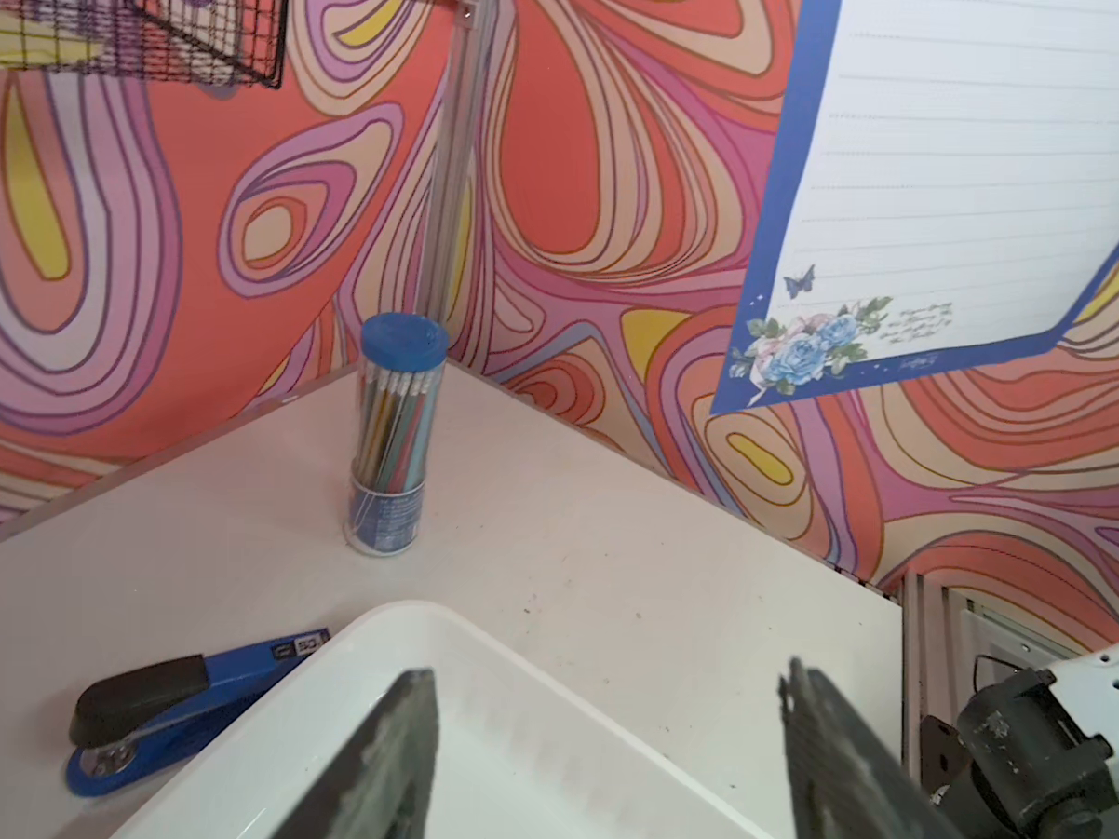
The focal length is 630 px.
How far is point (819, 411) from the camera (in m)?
0.745
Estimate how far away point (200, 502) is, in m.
0.569
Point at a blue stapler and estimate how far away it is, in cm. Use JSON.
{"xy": [152, 712], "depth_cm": 37.2}
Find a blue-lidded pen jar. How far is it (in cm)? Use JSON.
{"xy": [400, 340], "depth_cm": 50.1}
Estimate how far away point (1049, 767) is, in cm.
40.1
